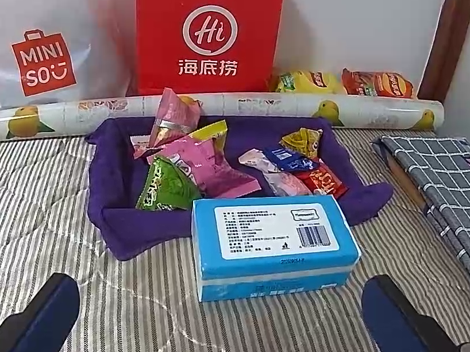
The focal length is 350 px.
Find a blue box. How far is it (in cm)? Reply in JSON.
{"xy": [253, 244], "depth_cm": 31.8}
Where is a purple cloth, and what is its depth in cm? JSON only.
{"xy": [128, 229], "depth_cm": 36.2}
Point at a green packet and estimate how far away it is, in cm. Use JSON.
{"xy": [167, 190], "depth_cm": 35.8}
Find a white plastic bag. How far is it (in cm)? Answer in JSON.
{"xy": [33, 0], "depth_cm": 39.2}
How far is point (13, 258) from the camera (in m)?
0.339
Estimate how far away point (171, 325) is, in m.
0.306
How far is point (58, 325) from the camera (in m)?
0.091
